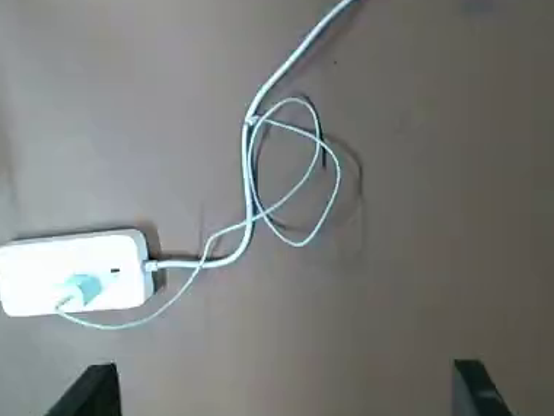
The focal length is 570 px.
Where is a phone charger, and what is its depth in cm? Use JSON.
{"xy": [92, 272], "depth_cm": 65.5}
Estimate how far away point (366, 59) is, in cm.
61.2
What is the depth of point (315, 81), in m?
0.621
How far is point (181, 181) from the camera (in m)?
0.655
